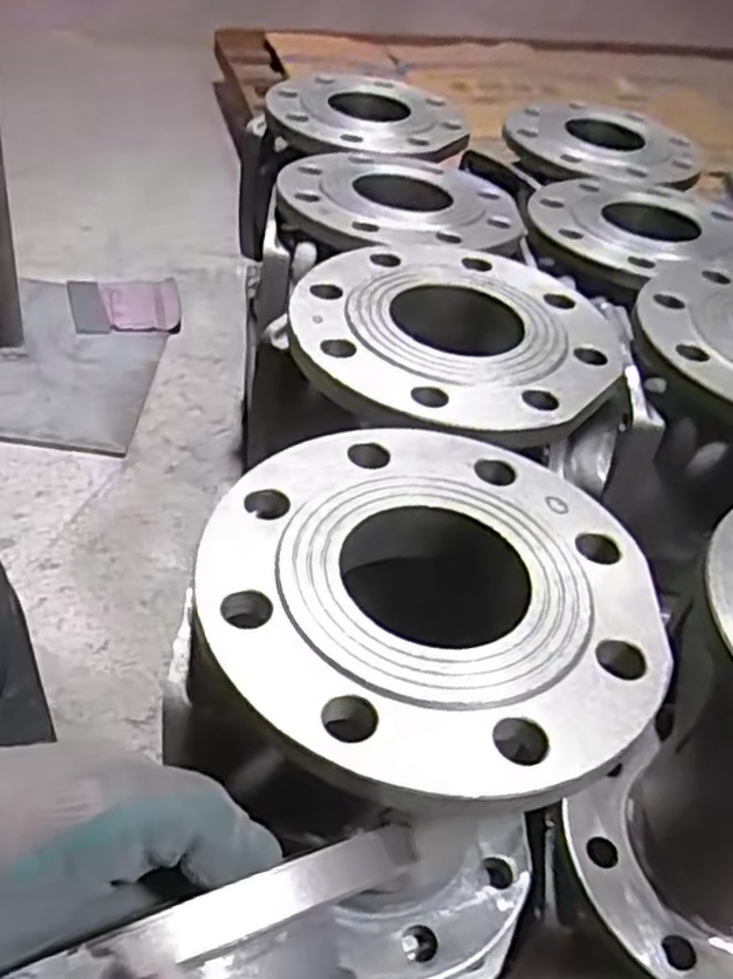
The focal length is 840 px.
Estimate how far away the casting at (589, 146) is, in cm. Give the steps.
Opposite edges: (502, 136), (698, 150)
Actual size ≈ 18.5 cm
Size in pixels = √((698 - 502)² + (150 - 136)²) = 196 px
Depth = focal length × actual size / size in pixels = 840 × 18.5 / 196 = 79.3 cm
